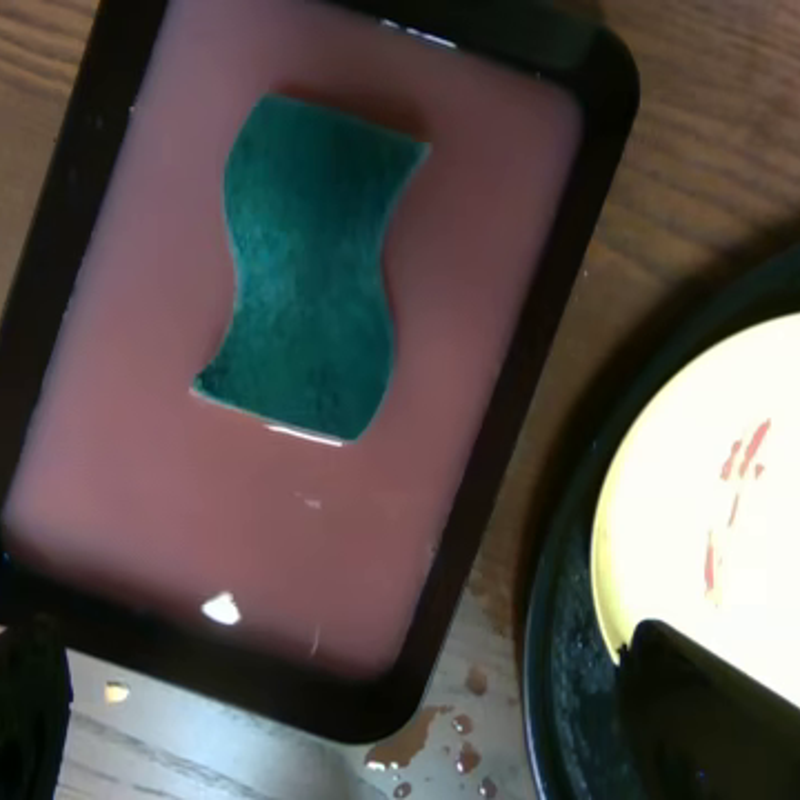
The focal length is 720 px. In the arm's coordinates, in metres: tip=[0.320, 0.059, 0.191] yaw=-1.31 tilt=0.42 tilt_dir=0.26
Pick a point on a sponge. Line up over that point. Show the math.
Sponge: pixel (312, 263)
Going straight down, the gripper lands at: (342, 466)
Gap right in the image ≈ -0.012 m
Gap up in the image ≈ 0.078 m
Image right, in the arm's axes = (cos(yaw), sin(yaw)) = (cos(-1.31), sin(-1.31)) = (0.258, -0.966)
Image up, in the arm's axes = (-sin(yaw), cos(yaw)) = (0.966, 0.258)
Move = gap right × image right + gap up × image up = -0.012 × (0.258, -0.966) + 0.078 × (0.966, 0.258) = (0.072, 0.032) m
New position = tip + move = (0.320, 0.059) + (0.072, 0.032) = (0.392, 0.091) m
Distance to move = √(0.072² + 0.032²) = 0.079 m
Lined up already (within 0.02 m)? 0.079 ≥ 0.02, so no
